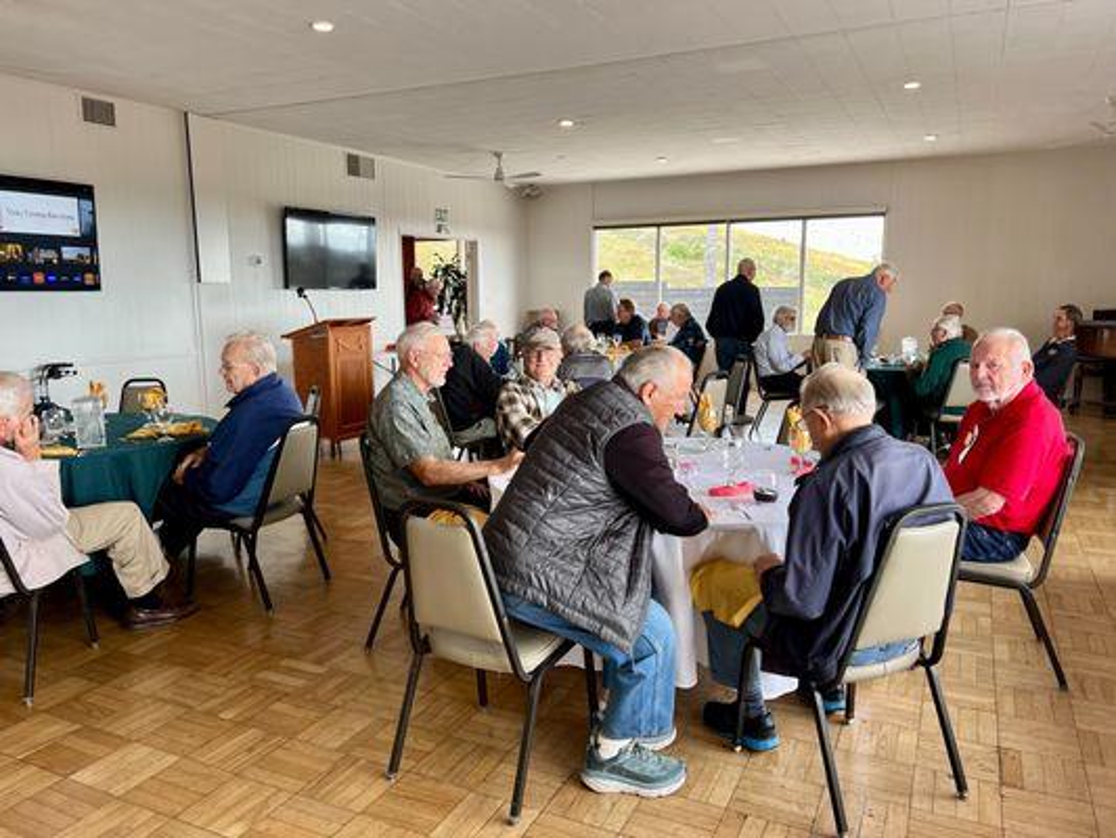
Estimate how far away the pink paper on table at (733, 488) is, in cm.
256.1
